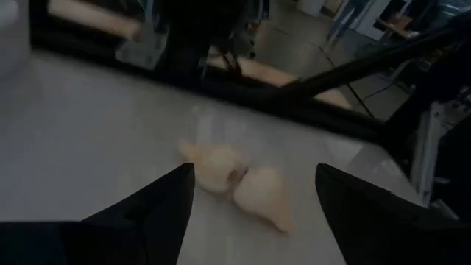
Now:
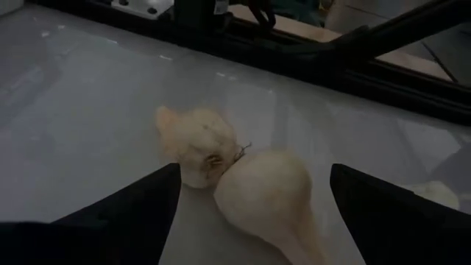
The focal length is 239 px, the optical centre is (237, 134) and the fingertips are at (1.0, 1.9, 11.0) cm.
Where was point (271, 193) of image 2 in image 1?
[272, 190]
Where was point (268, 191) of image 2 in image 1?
[270, 189]
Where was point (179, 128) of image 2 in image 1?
[211, 158]
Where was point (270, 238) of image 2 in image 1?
[270, 214]
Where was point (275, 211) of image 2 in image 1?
[274, 199]
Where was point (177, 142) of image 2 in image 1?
[213, 166]
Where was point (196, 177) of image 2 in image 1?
[223, 186]
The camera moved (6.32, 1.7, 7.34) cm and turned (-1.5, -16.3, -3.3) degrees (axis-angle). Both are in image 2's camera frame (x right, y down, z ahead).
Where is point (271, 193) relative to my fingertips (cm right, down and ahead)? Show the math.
In image 1: (272, 190)
Lens distortion: small
Corrected for the turn = (272, 190) rotated by (1.5, 16.3, 3.3) degrees = (343, 192)
Disparity in x = 343 - 271 = 72 px
Pixels from centre = 343 - 237 = 106 px
Depth = (focal length * move right - pixels from centre * move ahead) / disparity = (239 * 6.32 - 106 * 7.34) / 72 = (1510.48 - 778.04) / 72 = 732.44 / 72 = 10.2 cm
Right of the camera = (x - centre x) * depth / focal length = (271 - 237) * 10.2 / 239 = 1.5 cm
Down from the camera = (y - centre y) * depth / focal length = (193 - 134) * 10.2 / 239 = 2.5 cm
From the fingertips = (right, down, depth) - fingertips = (1.5, 2.5, 10.2) - (1.0, 1.9, 11.0) = (0.5, 0.6, -0.8) cm
Would closing now pinch that exact spot? yes
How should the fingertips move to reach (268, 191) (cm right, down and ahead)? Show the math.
In image 1: (270, 189)
Lens distortion: small
Corrected for the turn = (270, 189) rotated by (1.5, 16.3, 3.3) degrees = (340, 191)
Disparity in x = 340 - 268 = 72 px
Pixels from centre = 340 - 237 = 103 px
Depth = (focal length * move right - pixels from centre * move ahead) / disparity = (239 * 6.32 - 103 * 7.34) / 72 = (1510.48 - 756.02) / 72 = 754.46 / 72 = 10.5 cm
Right of the camera = (x - centre x) * depth / focal length = (268 - 237) * 10.5 / 239 = 1.4 cm
Down from the camera = (y - centre y) * depth / focal length = (191 - 134) * 10.5 / 239 = 2.5 cm
From the fingertips = (right, down, depth) - fingertips = (1.4, 2.5, 10.5) - (1.0, 1.9, 11.0) = (0.4, 0.6, -0.5) cm
Would closing now pinch that exact spot? yes
